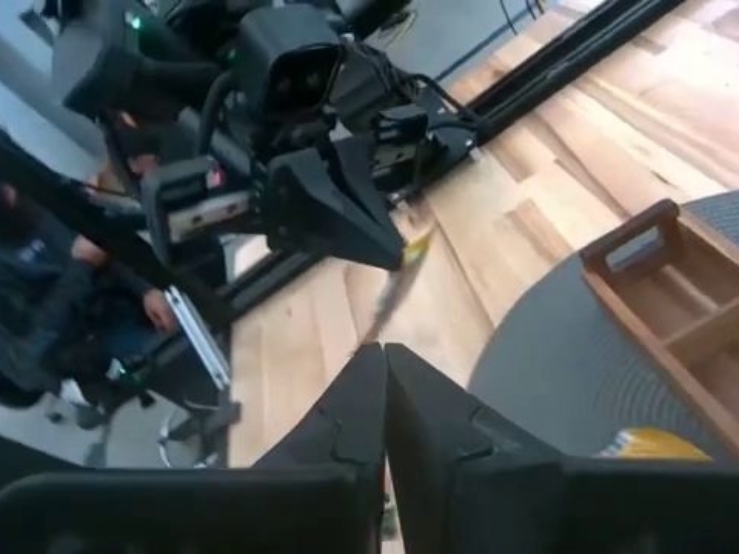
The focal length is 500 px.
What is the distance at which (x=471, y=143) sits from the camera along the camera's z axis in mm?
604

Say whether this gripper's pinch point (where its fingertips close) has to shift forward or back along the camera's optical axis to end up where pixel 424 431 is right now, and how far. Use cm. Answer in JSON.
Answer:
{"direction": "back", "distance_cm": 3.6}

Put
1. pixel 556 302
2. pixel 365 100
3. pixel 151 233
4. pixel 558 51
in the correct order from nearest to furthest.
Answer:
pixel 151 233
pixel 556 302
pixel 365 100
pixel 558 51

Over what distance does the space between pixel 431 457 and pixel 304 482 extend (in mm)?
40

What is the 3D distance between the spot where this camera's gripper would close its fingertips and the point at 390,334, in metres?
0.417

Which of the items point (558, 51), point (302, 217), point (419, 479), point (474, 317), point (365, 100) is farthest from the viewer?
point (558, 51)

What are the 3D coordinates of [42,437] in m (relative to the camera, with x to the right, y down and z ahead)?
(-2.000, 0.983, 2.896)

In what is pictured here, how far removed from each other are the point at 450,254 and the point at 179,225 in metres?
0.349

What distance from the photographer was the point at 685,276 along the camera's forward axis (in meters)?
0.369

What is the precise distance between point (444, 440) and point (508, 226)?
0.474 meters

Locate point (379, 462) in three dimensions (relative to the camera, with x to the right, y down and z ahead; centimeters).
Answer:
(0.1, 2.2, 6.0)

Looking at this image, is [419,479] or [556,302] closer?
[419,479]

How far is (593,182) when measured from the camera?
0.485m

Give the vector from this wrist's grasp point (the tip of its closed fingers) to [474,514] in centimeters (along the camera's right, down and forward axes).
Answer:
(0.9, 0.8, -5.2)

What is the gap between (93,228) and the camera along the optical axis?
58.4cm

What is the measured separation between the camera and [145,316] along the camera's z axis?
1.506 metres

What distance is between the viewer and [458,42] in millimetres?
2676

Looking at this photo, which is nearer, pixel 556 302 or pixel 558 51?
pixel 556 302

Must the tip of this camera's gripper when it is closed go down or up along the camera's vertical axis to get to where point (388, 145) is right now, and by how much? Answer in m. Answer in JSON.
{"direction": "up", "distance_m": 0.104}

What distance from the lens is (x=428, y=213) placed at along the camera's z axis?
0.609 metres

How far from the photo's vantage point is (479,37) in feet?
8.417

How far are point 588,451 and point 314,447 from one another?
338 mm

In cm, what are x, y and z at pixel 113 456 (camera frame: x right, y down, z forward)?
(-124.5, 87.1, 232.7)

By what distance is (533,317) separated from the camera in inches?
17.09

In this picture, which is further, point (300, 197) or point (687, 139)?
point (687, 139)

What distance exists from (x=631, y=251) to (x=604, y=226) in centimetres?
7.6

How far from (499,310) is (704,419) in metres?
0.189
